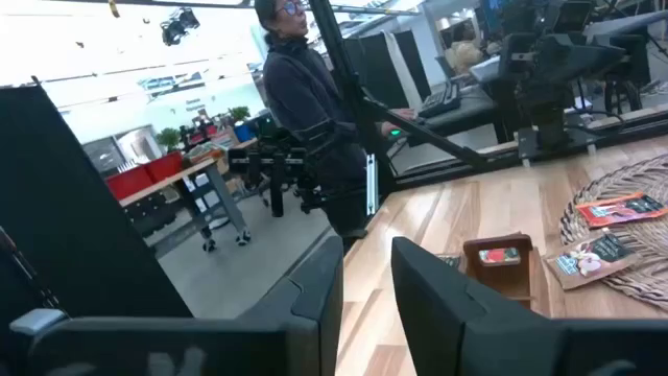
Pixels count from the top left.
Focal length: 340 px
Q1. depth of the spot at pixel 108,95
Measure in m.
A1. Around 3.799 metres.

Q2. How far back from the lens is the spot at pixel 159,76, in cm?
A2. Around 405.7 centimetres.

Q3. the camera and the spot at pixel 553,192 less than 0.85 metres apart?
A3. Yes.

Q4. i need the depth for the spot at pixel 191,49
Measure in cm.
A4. Around 423.3 centimetres.

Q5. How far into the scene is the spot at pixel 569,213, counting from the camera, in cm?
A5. Around 46.0 centimetres.

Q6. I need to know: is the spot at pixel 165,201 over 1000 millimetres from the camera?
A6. Yes.

